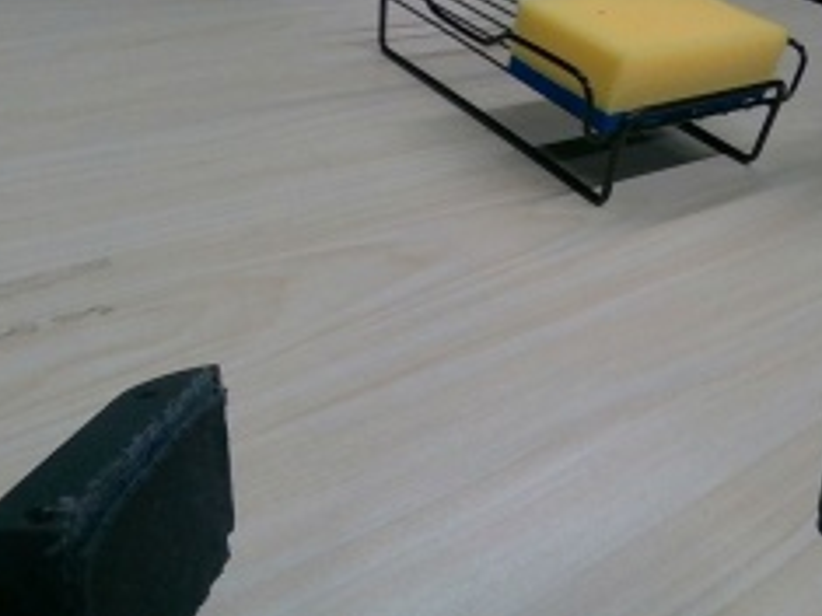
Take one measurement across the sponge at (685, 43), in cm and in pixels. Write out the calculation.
Physical size ≈ 12.6 cm
Opposite edges: (515, 56), (784, 37)
Size in the image = √((784 − 515)² + (56 − 37)²) = 270 px
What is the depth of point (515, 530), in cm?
20.6
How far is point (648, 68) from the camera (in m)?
0.31
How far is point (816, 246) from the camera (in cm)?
33.7
